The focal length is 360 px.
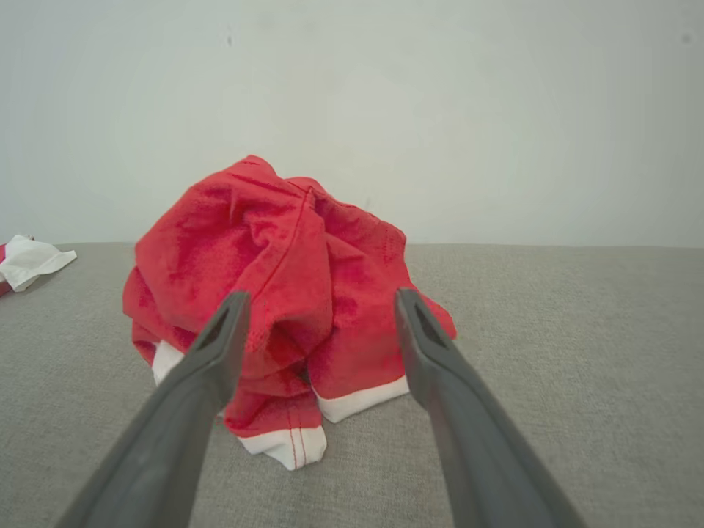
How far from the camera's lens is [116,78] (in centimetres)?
57.6

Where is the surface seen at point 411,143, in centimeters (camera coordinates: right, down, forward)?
(8.7, -17.5, 53.9)

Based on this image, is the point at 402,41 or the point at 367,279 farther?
the point at 402,41

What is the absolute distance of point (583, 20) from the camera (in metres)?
0.446

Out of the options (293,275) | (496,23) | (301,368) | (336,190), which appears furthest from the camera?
(336,190)

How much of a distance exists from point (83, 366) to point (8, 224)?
0.787 meters

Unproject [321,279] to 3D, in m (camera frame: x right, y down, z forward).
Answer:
(-0.015, 0.008, 0.176)

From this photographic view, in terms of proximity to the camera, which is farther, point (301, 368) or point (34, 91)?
point (34, 91)

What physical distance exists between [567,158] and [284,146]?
0.409m

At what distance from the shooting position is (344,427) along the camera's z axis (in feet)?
0.656

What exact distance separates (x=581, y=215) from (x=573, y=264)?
0.224 metres

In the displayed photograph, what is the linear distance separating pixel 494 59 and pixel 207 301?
0.490 meters

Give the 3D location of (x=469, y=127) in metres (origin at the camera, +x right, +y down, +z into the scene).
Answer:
(0.163, -0.189, 0.517)

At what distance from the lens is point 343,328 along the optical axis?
185mm

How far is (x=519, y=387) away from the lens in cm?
21.7

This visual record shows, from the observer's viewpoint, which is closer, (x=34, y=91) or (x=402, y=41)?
(x=402, y=41)

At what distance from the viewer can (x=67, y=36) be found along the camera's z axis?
1.843ft

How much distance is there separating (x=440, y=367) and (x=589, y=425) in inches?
6.72

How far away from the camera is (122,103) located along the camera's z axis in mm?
593

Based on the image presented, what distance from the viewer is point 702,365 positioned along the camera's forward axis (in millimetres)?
227

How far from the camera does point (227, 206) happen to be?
179 mm

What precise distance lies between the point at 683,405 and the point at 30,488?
1.238 feet

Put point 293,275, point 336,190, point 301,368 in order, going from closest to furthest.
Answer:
point 293,275 → point 301,368 → point 336,190
